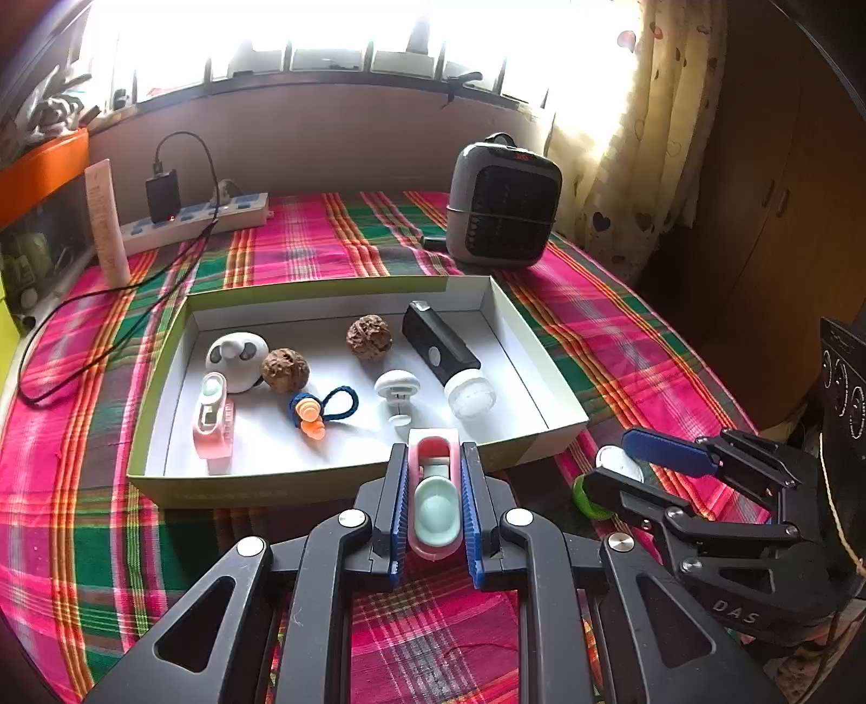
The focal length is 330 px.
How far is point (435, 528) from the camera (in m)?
0.100
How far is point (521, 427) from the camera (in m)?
0.204
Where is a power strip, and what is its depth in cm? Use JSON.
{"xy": [195, 222], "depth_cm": 31.1}
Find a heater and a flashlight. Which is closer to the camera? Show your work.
Heater: pixel (504, 203), depth ≈ 29.5 cm
Flashlight: pixel (446, 354), depth ≈ 20.5 cm
Depths: 20.5 < 29.5
Closer to the camera: flashlight
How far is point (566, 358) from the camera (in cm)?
26.3
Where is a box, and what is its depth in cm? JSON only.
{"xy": [346, 486], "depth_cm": 14.1}
